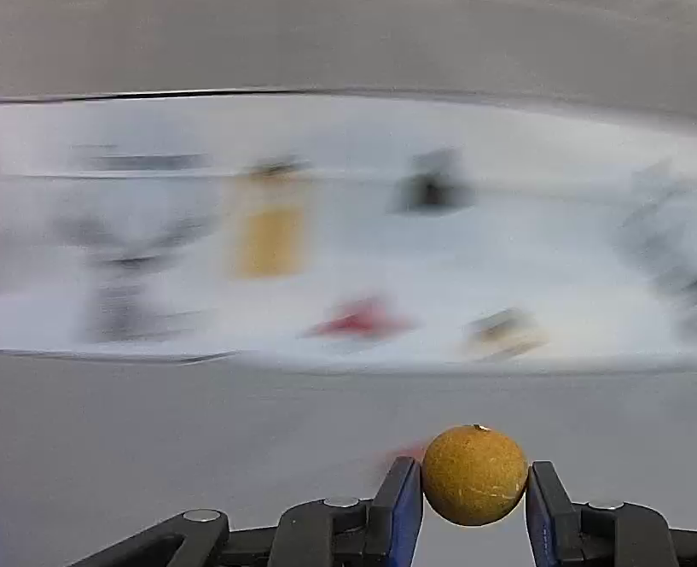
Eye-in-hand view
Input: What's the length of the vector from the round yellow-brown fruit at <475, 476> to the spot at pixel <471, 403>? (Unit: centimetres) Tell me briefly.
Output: About 38.3 centimeters, straight-line.
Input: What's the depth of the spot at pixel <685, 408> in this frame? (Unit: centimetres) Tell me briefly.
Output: It's about 47.7 centimeters away.
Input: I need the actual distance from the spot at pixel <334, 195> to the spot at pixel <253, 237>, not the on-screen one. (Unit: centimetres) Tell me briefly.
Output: approx 9.6 centimeters
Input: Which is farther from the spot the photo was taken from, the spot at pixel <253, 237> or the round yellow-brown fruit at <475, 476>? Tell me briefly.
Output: The spot at pixel <253, 237> is more distant.
